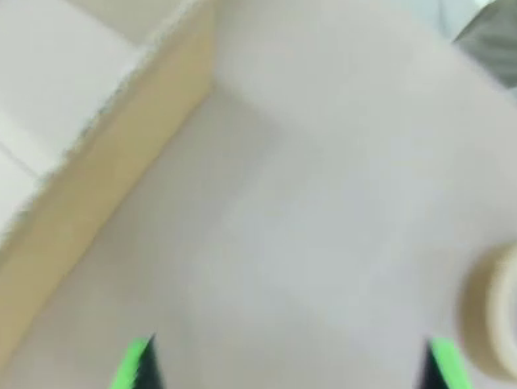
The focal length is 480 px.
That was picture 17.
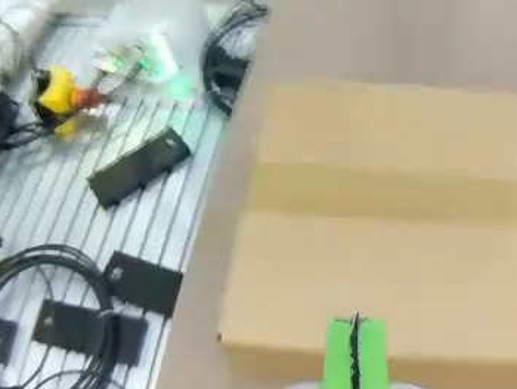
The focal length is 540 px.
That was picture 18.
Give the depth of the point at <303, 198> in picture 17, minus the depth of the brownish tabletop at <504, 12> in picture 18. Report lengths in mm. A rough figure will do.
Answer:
-313
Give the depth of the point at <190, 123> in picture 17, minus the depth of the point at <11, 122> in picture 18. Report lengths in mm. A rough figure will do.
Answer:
-447
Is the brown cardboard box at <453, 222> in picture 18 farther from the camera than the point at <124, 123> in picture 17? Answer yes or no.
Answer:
Yes
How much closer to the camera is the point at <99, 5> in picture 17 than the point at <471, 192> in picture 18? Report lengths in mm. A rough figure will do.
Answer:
58
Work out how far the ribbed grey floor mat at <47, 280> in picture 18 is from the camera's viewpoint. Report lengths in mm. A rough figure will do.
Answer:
696
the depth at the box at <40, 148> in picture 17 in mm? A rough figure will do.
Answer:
330
